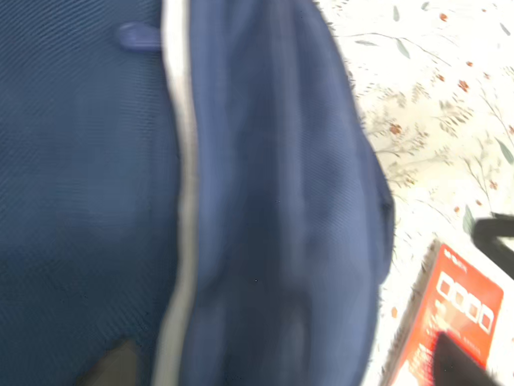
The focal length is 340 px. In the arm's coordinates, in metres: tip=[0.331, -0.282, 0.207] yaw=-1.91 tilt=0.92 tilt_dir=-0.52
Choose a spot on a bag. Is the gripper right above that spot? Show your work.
Bag: at (38, 112)
Spot straight below the gripper: (219, 336)
Offset right in the image ≈ -0.093 m
Offset up in the image ≈ 0.082 m
Image right, in the arm's axes = (cos(yaw), sin(yaw)) = (cos(-1.91), sin(-1.91)) = (-0.333, -0.943)
Image up, in the arm's axes = (-sin(yaw), cos(yaw)) = (0.943, -0.333)
Move = offset right × image right + offset up × image up = -0.093 × (-0.333, -0.943) + 0.082 × (0.943, -0.333) = (0.108, 0.060) m
New position = tip + move = (0.331, -0.282) + (0.108, 0.060) = (0.439, -0.222) m
Length of the move = √(0.108² + 0.060²) = 0.124 m
Lined up (within 0.02 m)? 0.124 ≥ 0.02, so no
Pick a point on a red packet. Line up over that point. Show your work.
Red packet: at (461, 302)
Spot straight below the gripper: (219, 336)
Offset right in the image ≈ 0.223 m
Offset up in the image ≈ 0.024 m
Image right, in the arm's axes = (cos(yaw), sin(yaw)) = (cos(-1.91), sin(-1.91)) = (-0.333, -0.943)
Image up, in the arm's axes = (-sin(yaw), cos(yaw)) = (0.943, -0.333)
Move = offset right × image right + offset up × image up = 0.223 × (-0.333, -0.943) + 0.024 × (0.943, -0.333) = (-0.052, -0.218) m
New position = tip + move = (0.331, -0.282) + (-0.052, -0.218) = (0.279, -0.500) m
Length of the move = √((-0.052)² + (-0.218)²) = 0.224 m
Lined up before moving (within 0.02 m)? 0.224 ≥ 0.02, so no
